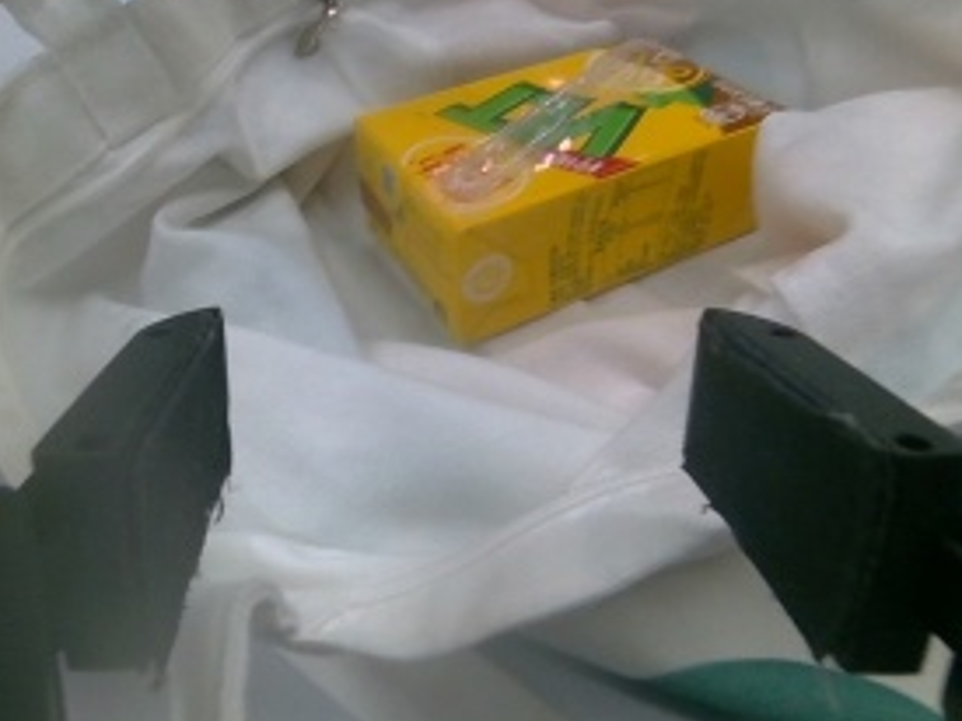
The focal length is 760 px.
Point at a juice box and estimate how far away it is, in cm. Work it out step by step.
Pixel: (610, 131)
Edges: (382, 239), (757, 125)
Apparent size = √((757 − 382)² + (239 − 125)²) = 392 px
Physical size ≈ 10.5 cm
Depth = focal length × physical size ÷ apparent size = 760 × 10.5 ÷ 392 = 20.4 cm
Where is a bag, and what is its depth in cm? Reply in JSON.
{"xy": [460, 495], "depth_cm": 16.0}
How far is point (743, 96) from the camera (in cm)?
21.3
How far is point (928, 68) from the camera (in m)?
0.205
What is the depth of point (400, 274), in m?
0.233
